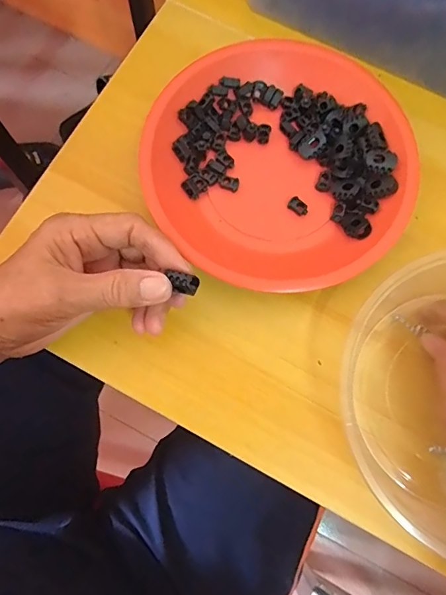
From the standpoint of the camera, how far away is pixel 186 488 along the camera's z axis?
0.398 m

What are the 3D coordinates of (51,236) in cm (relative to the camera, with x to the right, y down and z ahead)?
(-9.7, -3.5, 24.2)

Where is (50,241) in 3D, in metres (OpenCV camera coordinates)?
(-0.097, -0.031, 0.241)

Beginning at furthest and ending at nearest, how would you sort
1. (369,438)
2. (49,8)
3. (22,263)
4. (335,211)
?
1. (49,8)
2. (335,211)
3. (369,438)
4. (22,263)

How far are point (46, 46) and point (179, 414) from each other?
952mm

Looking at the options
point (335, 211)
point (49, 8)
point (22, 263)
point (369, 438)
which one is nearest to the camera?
point (22, 263)

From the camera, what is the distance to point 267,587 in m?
0.357

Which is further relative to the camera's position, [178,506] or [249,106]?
[178,506]

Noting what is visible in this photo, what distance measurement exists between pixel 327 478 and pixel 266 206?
19.7 cm

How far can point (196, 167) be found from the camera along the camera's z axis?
32.5cm

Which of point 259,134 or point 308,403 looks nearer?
point 308,403

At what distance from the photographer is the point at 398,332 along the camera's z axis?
12.06 inches

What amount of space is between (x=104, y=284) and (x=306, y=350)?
14.9 centimetres

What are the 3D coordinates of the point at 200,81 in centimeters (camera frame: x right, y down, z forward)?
(-1.7, -16.2, 32.2)

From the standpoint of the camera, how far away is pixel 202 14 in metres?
0.368

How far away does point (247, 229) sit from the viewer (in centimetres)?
32.2

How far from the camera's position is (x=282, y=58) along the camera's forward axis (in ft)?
1.070

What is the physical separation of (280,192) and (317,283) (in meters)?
0.082

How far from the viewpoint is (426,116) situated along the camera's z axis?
34.7 cm

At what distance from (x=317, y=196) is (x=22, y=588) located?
36.2 centimetres

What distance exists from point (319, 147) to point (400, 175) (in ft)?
0.203

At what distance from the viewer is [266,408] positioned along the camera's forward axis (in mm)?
298

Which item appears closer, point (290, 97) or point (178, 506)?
point (290, 97)
